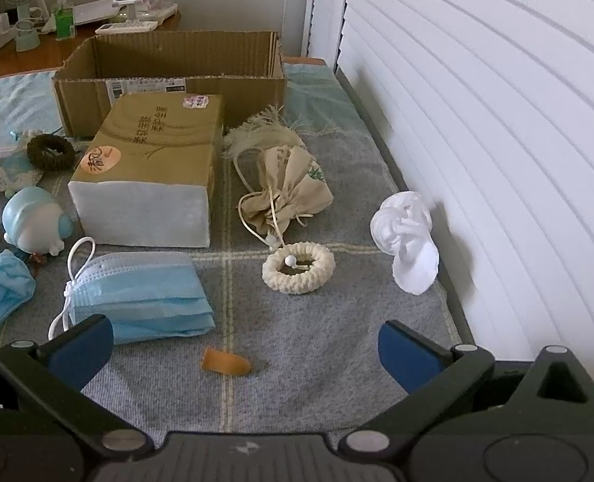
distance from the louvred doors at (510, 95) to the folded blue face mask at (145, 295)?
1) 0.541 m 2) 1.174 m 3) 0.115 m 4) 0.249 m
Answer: 4
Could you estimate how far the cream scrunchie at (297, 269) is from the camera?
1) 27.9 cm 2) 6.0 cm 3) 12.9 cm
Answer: 1
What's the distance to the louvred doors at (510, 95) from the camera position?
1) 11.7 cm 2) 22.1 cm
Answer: 2
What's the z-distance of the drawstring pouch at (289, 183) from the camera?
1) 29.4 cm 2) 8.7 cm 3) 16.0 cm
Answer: 1
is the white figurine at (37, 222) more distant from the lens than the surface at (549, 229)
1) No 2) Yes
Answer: 2
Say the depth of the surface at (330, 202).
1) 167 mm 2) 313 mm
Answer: 2
